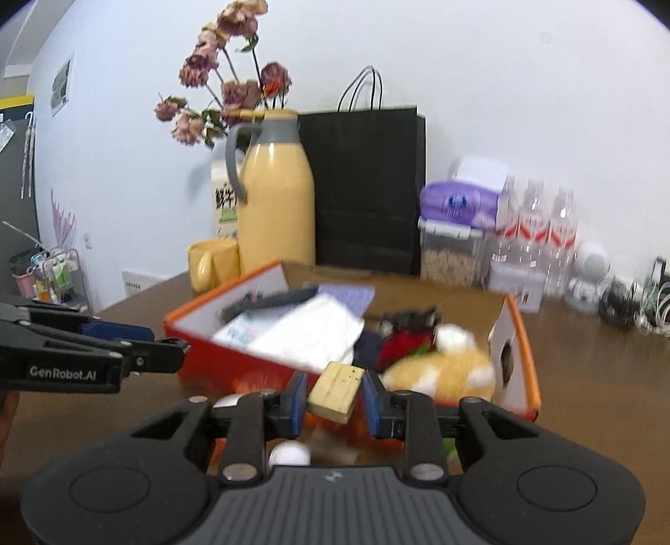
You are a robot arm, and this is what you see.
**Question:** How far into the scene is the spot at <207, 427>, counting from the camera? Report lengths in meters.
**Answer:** 0.08

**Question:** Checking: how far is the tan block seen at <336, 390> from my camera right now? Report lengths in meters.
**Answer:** 0.14

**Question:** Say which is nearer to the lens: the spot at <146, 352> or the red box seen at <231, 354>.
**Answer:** spot at <146, 352>

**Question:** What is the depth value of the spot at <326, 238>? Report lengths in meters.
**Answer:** 0.64

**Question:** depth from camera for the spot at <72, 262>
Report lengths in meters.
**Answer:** 1.33

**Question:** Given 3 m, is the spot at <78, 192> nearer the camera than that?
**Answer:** yes

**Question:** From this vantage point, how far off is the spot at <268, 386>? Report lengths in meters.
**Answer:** 0.24

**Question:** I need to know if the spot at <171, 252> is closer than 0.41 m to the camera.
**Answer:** no

